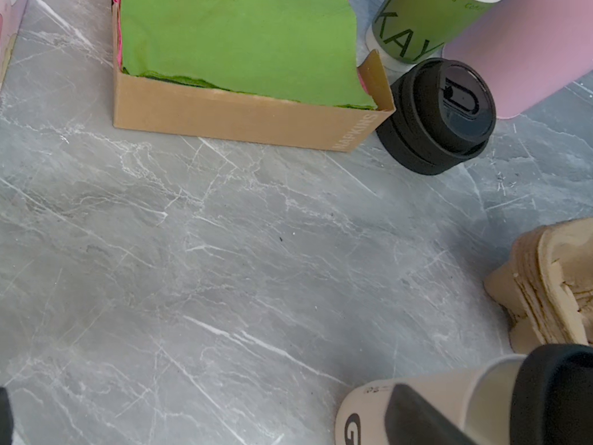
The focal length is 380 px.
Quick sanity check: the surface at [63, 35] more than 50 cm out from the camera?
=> Nope.
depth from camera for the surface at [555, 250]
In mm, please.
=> 336
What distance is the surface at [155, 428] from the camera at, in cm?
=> 21.9
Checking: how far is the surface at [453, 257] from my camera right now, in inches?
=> 14.5
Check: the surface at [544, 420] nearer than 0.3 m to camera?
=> Yep.
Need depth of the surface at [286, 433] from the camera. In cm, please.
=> 25.5
